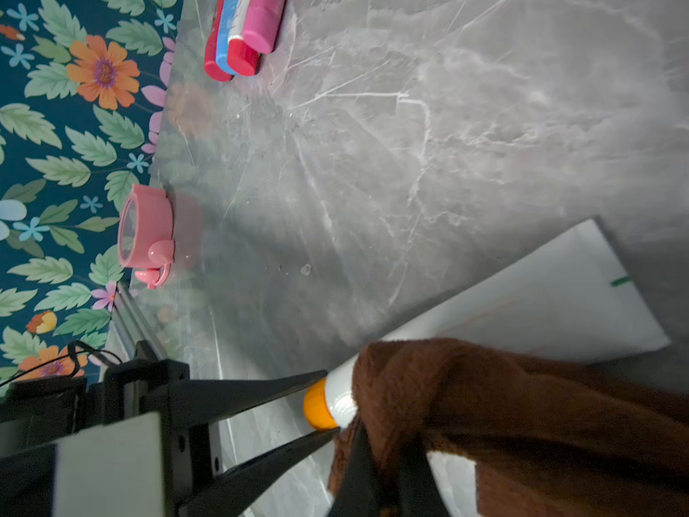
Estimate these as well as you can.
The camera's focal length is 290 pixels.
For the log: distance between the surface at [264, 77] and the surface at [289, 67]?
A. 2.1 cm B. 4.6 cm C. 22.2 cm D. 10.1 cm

B

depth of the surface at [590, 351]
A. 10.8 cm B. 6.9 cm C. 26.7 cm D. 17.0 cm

A

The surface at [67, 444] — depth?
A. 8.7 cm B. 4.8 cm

A

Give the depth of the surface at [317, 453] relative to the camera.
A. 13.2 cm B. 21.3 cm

B

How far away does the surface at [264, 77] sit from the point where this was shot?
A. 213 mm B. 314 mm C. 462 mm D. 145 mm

B

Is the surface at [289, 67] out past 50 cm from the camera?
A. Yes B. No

B

